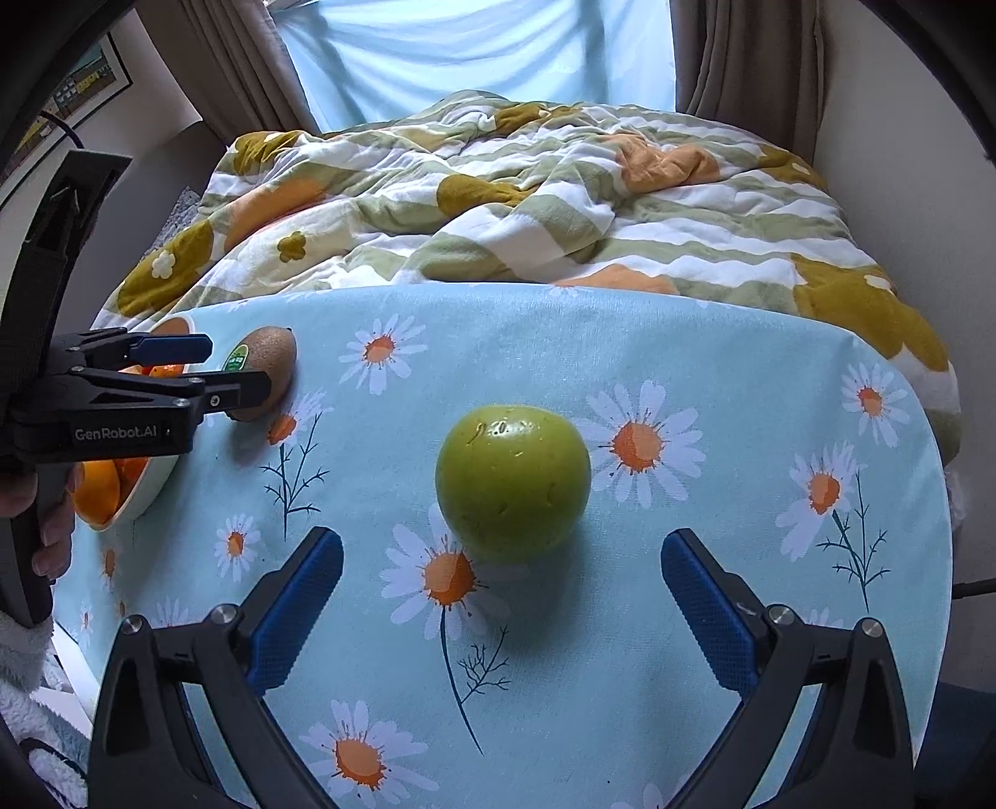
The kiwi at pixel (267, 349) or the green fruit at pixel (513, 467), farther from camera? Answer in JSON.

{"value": "kiwi"}

